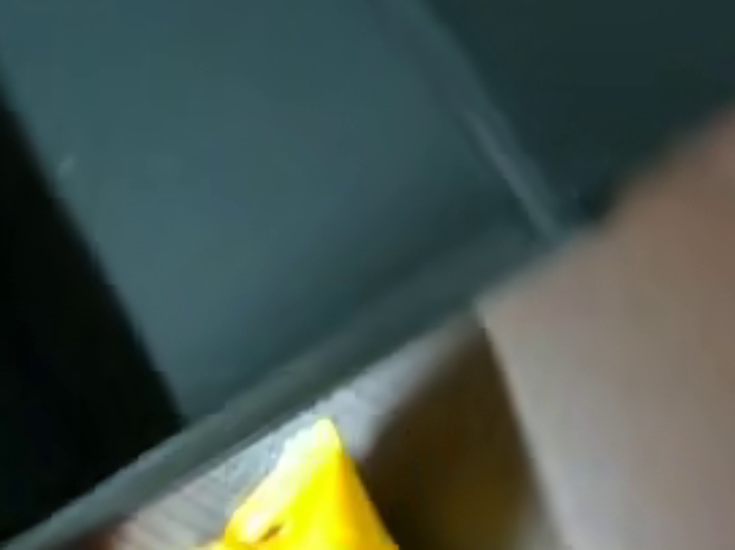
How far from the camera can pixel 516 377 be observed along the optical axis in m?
0.239

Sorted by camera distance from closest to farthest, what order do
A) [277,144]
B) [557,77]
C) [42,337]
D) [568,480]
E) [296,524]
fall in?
1. [557,77]
2. [296,524]
3. [568,480]
4. [277,144]
5. [42,337]

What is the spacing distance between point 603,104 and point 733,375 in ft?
0.303

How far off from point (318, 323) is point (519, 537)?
0.080 metres

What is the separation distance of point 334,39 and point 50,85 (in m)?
0.104

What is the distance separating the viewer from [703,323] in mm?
222

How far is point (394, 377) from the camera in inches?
9.88

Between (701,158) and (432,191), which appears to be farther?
(432,191)

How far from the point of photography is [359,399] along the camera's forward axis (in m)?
0.256

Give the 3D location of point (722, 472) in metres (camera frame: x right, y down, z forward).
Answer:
(0.083, 0.047, 0.222)

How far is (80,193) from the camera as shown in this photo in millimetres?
285

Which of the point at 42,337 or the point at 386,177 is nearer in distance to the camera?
the point at 386,177

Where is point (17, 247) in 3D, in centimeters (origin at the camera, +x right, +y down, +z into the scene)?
(-12.2, -1.0, 29.4)

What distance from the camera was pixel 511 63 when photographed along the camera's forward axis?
162mm

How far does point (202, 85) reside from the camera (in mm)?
264

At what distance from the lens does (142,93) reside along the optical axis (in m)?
0.273

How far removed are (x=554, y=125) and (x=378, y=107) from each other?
9.4 centimetres

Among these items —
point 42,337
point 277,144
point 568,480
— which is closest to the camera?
point 568,480

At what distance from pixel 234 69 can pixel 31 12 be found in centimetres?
8.3

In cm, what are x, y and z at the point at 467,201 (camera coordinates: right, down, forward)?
(2.5, -1.9, 23.9)

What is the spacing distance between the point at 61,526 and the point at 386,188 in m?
0.124

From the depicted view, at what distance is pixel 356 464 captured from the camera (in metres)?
0.257

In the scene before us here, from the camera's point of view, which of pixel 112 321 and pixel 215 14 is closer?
pixel 215 14
